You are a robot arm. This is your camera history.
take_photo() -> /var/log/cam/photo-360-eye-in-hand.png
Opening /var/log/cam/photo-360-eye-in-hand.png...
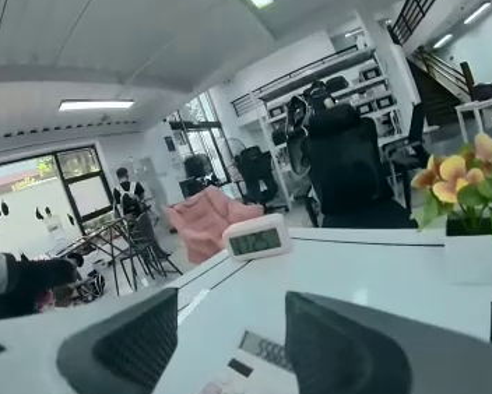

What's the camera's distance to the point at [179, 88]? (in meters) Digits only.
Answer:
3.48
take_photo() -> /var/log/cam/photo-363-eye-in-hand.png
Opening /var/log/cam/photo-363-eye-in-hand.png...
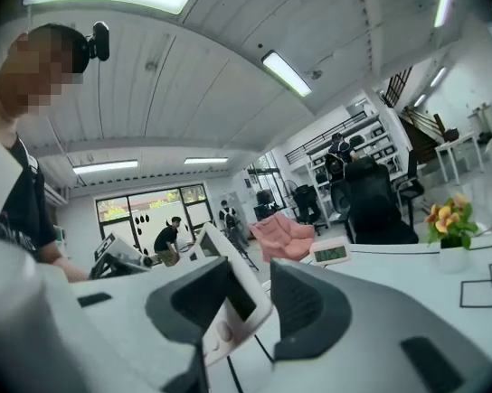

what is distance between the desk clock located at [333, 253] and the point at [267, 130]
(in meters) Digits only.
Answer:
3.50
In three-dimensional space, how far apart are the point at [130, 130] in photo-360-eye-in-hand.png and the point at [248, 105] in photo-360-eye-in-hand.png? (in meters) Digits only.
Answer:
2.76
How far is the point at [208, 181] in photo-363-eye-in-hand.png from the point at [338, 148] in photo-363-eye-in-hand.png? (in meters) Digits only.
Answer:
4.13
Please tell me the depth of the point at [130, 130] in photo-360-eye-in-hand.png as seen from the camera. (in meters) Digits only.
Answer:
4.30
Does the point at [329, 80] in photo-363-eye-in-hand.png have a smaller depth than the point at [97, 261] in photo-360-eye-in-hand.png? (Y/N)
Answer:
Y
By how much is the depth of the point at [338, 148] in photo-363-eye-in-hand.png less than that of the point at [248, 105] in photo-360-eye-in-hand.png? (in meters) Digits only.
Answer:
3.04
